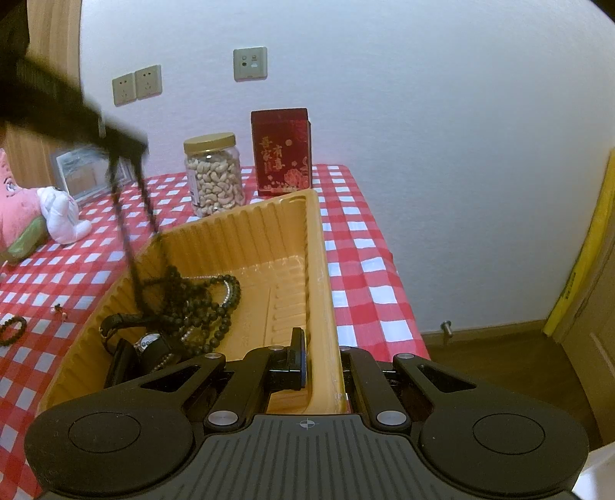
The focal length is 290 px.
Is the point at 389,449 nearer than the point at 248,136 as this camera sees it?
Yes

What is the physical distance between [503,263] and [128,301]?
1.154 metres

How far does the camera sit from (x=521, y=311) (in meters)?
1.089

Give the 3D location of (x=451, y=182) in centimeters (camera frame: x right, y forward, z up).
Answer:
(42.4, 76.4, 24.9)

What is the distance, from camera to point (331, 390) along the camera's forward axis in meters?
0.084

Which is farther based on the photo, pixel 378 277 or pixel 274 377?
pixel 378 277

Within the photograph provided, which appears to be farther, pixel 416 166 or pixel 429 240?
pixel 429 240

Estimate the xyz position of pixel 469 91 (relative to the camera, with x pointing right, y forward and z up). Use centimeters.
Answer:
(44.5, 60.3, 48.5)

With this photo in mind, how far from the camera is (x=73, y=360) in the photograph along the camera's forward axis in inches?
5.29

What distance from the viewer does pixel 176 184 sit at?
660 millimetres

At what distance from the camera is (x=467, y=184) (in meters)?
0.765

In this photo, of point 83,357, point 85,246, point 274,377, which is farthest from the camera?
point 85,246

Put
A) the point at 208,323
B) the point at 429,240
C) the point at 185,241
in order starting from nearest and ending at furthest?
the point at 208,323 → the point at 185,241 → the point at 429,240

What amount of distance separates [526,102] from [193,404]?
1032 mm

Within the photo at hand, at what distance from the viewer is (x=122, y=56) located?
1.707 feet

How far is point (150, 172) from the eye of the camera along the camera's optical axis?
734mm

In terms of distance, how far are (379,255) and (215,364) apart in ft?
1.043

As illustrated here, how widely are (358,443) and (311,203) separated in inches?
8.48

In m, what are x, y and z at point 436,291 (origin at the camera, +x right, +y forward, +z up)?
(0.476, 1.002, -0.096)

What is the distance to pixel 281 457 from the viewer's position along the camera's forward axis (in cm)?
4.4

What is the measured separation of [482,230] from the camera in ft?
2.797

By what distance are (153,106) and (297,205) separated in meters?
0.672

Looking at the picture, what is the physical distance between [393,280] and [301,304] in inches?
5.83
